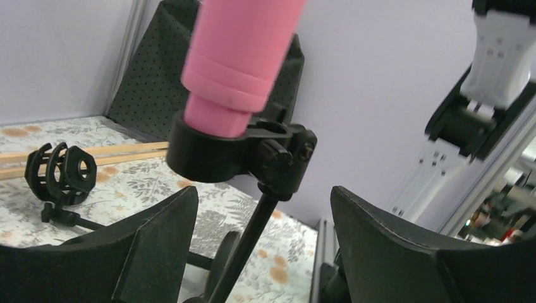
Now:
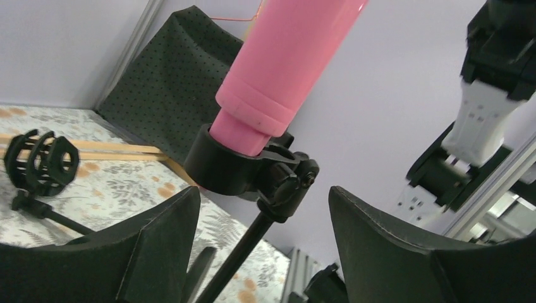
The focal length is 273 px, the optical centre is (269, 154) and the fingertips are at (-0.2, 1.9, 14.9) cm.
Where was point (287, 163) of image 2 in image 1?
[276, 139]
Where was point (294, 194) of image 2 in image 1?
[290, 170]
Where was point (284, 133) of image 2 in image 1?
[267, 107]
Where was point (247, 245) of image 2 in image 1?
[254, 230]
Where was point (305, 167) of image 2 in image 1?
[301, 139]
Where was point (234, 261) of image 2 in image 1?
[244, 245]
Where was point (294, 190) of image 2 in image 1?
[288, 166]
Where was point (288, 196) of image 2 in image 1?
[283, 173]
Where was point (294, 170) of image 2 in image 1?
[287, 144]
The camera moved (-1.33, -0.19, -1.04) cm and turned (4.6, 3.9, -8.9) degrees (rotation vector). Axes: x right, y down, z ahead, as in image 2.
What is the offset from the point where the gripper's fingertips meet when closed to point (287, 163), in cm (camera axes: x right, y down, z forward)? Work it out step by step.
In image 1: (276, 139)
Lens distortion: small
Corrected for the turn = (276, 139) rotated by (-4.6, -3.9, 8.9) degrees = (258, 161)
Parallax in x = 258 − 287 = -29 px
Pixels from centre = 258 − 269 = -11 px
Depth = (focal length × move right − pixels from centre × move ahead) / parallax = (273 × (-1.33) − (-11) × (-1.04)) / (-29) = (-363.09 − 11.44) / (-29) = -374.53 / (-29) = 12.9 cm
Right of the camera = (x − centre x) × depth / focal length = (287 − 269) × 12.9 / 273 = 0.9 cm
Down from the camera = (y − centre y) × depth / focal length = (163 − 154) × 12.9 / 273 = 0.4 cm
Offset = (right, down, depth) − fingertips = (0.9, 0.4, 12.9) − (-0.2, 1.9, 14.9) = (1.1, -1.5, -2.0) cm
If I closed now, would that point be between the fingertips? no
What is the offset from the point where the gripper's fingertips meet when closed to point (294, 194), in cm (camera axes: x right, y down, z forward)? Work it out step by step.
In image 1: (290, 170)
Lens distortion: small
Corrected for the turn = (290, 170) rotated by (-4.6, -3.9, 8.9) degrees = (267, 194)
Parallax in x = 267 − 294 = -27 px
Pixels from centre = 267 − 269 = -2 px
Depth = (focal length × move right − pixels from centre × move ahead) / parallax = (273 × (-1.33) − (-2) × (-1.04)) / (-27) = (-363.09 − 2.08) / (-27) = -365.17 / (-27) = 13.5 cm
Right of the camera = (x − centre x) × depth / focal length = (294 − 269) × 13.5 / 273 = 1.2 cm
Down from the camera = (y − centre y) × depth / focal length = (194 − 154) × 13.5 / 273 = 2.0 cm
Offset = (right, down, depth) − fingertips = (1.2, 2.0, 13.5) − (-0.2, 1.9, 14.9) = (1.4, 0.1, -1.4) cm
If I closed now, would that point be between the fingertips? maybe
